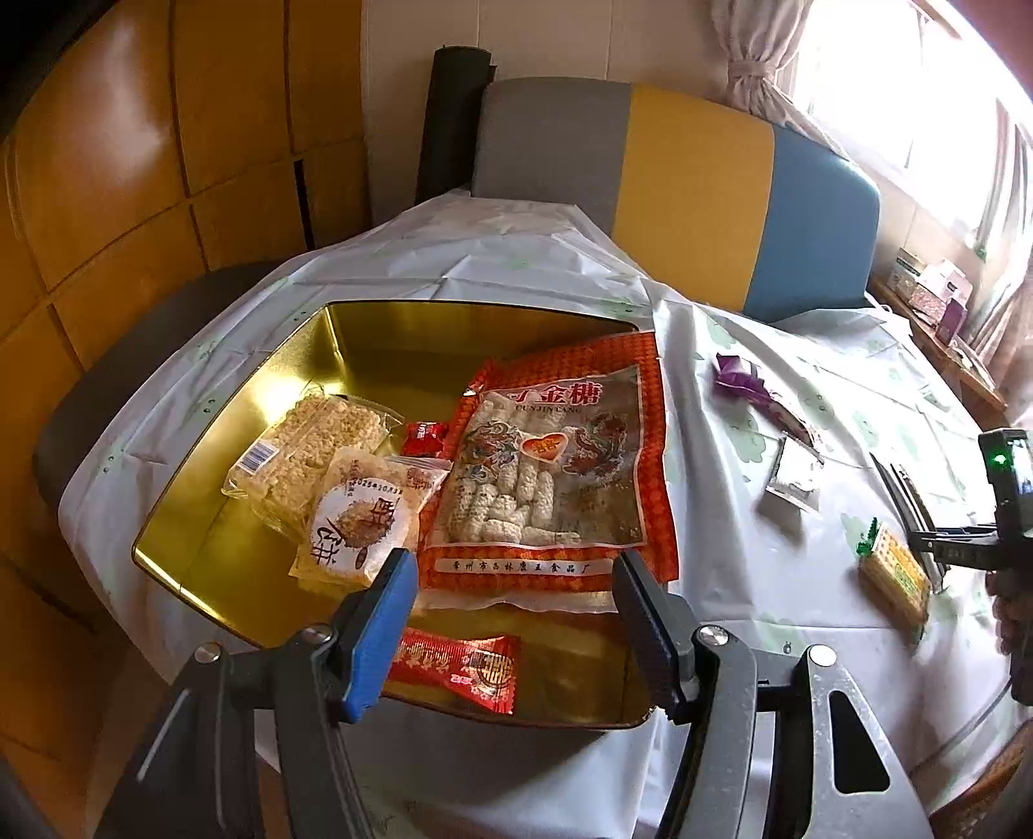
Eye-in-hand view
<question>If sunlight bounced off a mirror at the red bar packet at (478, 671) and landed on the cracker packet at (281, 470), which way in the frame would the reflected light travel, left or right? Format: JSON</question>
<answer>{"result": "left"}</answer>
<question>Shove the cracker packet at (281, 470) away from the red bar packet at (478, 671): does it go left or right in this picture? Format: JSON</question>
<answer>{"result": "left"}</answer>
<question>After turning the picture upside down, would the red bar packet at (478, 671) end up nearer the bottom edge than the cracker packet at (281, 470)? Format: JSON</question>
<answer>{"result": "no"}</answer>
